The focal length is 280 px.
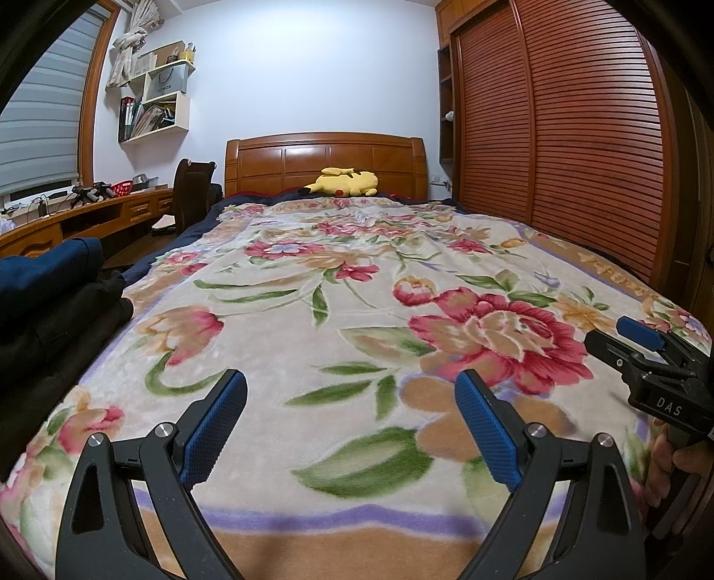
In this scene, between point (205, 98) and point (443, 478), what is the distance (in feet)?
6.957

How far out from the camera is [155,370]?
0.226m

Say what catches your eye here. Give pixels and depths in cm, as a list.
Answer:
- wooden headboard (325, 163): 155.0 cm
- floral blanket (357, 276): 48.0 cm
- bed (312, 312): 35.9 cm

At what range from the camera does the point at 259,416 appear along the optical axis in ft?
0.638

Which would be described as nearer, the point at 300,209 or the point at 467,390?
the point at 467,390

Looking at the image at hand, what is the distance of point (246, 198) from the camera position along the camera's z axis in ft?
4.612

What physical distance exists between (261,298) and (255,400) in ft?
0.682

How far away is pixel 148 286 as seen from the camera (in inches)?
17.04

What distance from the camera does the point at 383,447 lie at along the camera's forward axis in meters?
0.173

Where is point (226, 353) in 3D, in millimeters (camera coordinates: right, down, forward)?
(-130, 54, 266)

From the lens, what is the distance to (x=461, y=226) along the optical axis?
0.916 meters

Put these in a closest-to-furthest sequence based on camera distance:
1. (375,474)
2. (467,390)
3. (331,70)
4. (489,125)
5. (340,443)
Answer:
(467,390)
(375,474)
(340,443)
(489,125)
(331,70)

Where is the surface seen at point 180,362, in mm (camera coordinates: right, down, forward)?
(-177, 63, 244)

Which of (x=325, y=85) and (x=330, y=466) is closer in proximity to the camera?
(x=330, y=466)

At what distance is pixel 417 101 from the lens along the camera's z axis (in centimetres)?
150.3

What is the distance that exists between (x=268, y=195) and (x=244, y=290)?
4.154 feet

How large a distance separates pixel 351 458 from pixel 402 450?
36 mm

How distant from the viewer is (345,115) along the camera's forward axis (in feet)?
4.935
